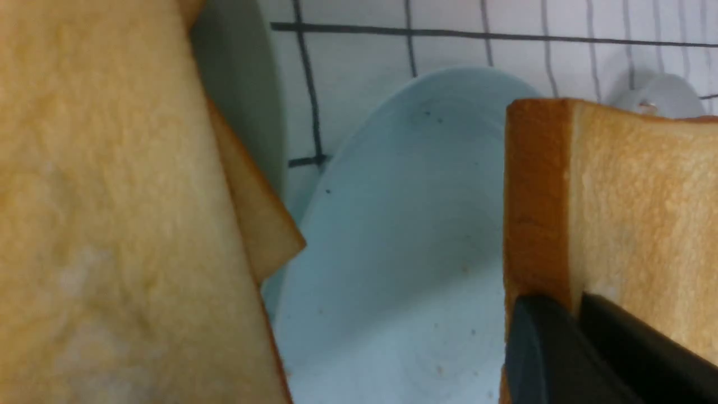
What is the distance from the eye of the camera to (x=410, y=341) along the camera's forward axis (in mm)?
177

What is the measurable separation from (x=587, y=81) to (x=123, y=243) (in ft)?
0.819

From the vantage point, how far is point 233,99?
0.122 meters

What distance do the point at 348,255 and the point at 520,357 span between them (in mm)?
64

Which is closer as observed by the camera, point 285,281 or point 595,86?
point 285,281

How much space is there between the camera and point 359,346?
160mm

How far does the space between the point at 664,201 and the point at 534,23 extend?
12.5cm

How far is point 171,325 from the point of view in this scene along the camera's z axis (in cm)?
7.1

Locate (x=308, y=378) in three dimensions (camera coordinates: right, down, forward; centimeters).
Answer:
(-1.6, 4.9, 14.7)

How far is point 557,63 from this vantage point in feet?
0.785

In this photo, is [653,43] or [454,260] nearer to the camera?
[454,260]

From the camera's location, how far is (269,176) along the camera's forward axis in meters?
0.122

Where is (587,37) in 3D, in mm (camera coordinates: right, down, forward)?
(114, -86, 258)

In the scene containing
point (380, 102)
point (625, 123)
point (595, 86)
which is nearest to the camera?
point (625, 123)

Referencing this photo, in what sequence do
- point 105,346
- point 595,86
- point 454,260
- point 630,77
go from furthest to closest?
point 630,77
point 595,86
point 454,260
point 105,346

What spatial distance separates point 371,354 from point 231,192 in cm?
9.1

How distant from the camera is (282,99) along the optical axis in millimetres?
121

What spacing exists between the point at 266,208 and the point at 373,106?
0.078 meters

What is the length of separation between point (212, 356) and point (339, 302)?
8.1cm

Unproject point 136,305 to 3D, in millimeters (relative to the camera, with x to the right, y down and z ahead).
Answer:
(-31, 13, 69)

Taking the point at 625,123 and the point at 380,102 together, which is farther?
the point at 380,102

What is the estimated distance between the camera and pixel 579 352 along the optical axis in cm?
9.0

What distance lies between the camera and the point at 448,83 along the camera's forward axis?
0.174 meters
